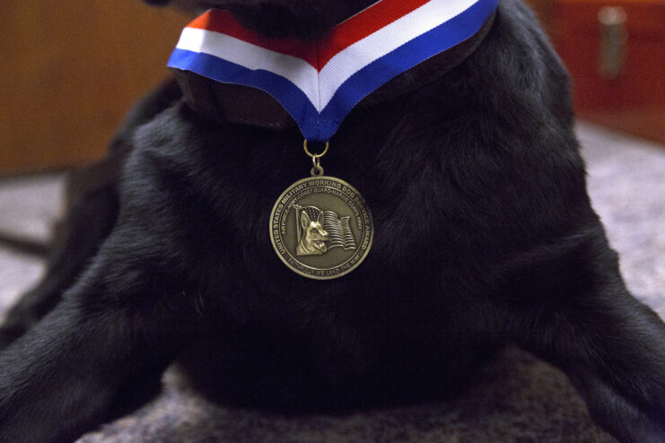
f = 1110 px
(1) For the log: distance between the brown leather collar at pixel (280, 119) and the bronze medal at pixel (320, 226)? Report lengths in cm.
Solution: 5.7
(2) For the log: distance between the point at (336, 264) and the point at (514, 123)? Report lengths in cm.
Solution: 10.9
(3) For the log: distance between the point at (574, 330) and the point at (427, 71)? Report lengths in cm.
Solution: 14.5
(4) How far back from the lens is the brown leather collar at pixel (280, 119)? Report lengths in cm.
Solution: 54.1
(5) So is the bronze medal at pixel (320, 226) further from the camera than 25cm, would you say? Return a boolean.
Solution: true
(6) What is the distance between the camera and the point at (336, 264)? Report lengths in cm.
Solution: 53.2
